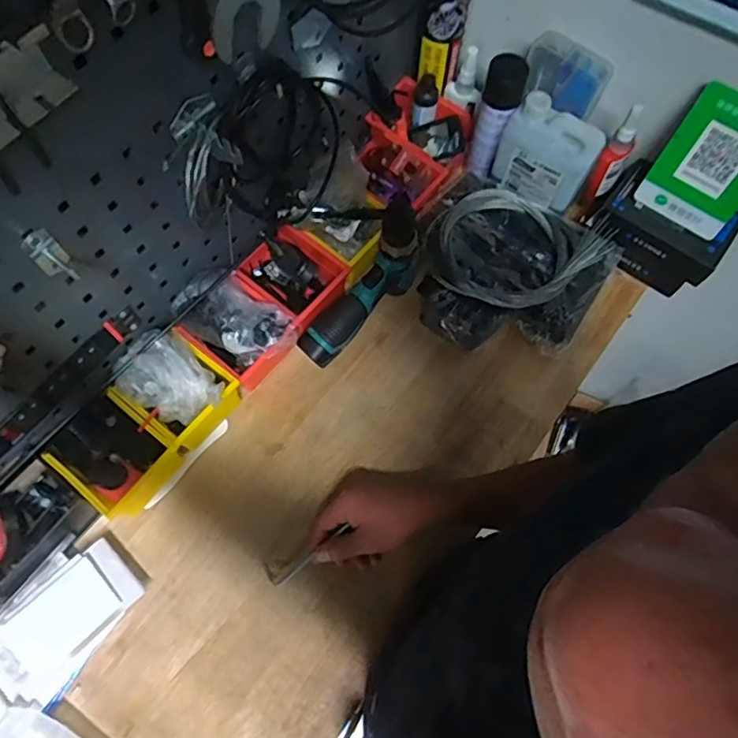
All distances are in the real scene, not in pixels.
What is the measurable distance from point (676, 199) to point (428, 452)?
43.4 centimetres

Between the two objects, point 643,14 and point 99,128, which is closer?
point 99,128

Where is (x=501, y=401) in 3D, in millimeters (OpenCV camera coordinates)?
(172, 42, 744)

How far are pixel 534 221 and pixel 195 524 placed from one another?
58.2 centimetres

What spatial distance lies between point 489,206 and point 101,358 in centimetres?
52.7

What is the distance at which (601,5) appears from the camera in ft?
2.154

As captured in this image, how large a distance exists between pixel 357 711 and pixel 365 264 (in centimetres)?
52.2

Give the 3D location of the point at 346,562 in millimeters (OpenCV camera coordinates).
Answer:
(-25, 219, 647)

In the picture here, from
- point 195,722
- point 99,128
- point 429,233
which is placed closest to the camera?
point 99,128

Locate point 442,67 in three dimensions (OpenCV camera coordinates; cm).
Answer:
(10.1, -41.3, 78.4)

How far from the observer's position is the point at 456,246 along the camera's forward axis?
0.757 m

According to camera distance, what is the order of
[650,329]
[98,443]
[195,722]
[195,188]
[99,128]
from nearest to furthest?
[99,128] → [195,188] → [195,722] → [98,443] → [650,329]

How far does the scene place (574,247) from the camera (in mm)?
739

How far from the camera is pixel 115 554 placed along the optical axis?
0.655 metres

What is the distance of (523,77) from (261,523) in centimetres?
64.0

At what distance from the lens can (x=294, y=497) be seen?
70.3 centimetres

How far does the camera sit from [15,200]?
0.459 metres

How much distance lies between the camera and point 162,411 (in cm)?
66.8

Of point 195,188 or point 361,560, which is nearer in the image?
point 195,188

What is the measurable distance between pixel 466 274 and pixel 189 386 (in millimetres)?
371

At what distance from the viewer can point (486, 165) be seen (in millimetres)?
812

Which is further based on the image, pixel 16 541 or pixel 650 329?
pixel 650 329

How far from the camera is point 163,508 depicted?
696 mm
